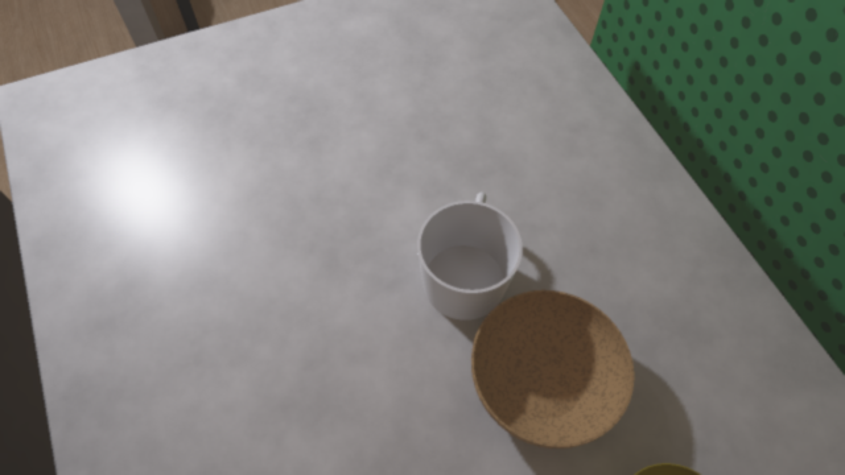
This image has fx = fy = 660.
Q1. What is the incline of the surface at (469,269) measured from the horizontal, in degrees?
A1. 0

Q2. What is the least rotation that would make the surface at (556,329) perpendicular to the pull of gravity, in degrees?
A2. 36

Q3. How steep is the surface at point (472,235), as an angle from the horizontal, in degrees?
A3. 85

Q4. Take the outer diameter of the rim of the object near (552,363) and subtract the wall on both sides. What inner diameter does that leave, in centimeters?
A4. 14.1

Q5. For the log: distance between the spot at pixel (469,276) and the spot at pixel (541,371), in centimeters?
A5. 12.0

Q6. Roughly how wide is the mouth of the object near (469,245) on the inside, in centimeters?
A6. 9.2

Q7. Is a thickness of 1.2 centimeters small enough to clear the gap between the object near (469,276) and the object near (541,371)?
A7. no

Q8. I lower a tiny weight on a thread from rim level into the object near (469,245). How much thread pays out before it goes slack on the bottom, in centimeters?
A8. 7.4

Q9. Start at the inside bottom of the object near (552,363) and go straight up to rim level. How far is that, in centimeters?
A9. 4.6

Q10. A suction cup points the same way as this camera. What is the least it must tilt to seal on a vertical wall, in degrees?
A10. 60

